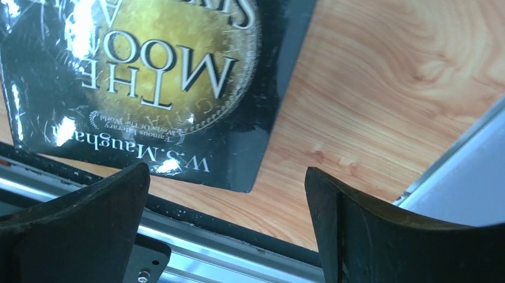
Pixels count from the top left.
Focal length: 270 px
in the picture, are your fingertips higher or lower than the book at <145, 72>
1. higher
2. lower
2
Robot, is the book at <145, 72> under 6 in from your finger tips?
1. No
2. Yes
2
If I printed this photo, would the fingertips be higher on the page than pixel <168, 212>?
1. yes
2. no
1
